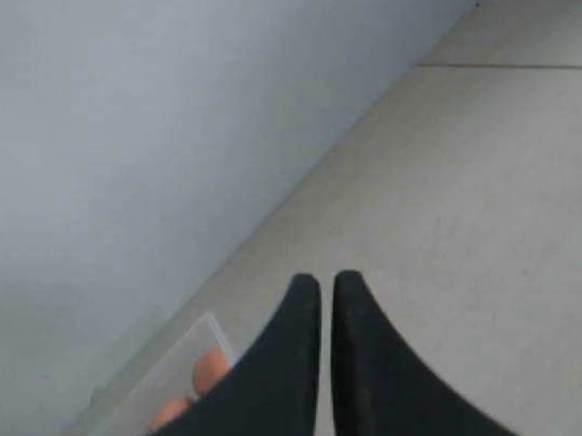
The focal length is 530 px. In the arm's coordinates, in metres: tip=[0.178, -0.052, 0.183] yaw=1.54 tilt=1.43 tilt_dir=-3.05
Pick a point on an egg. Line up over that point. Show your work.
Egg: pixel (209, 372)
Spot straight below the gripper: below the picture
Error right in the picture ≈ -0.267 m
Error up in the picture ≈ 0.217 m
Picture right, in the arm's axes = (cos(yaw), sin(yaw)) = (cos(1.54), sin(1.54)) = (0.031, 1.000)
Picture up, in the arm's axes = (-sin(yaw), cos(yaw)) = (-1.000, 0.031)
Move = error right · picture right + error up · picture up = -0.267 · (0.031, 1.000) + 0.217 · (-1.000, 0.031) = (-0.225, -0.260) m
New position = tip + move = (0.178, -0.052) + (-0.225, -0.260) = (-0.047, -0.312) m
Length of the move = √((-0.225)² + (-0.260)²) = 0.344 m
Lined up to begin with (within 0.02 m)? 0.344 ≥ 0.02, so no
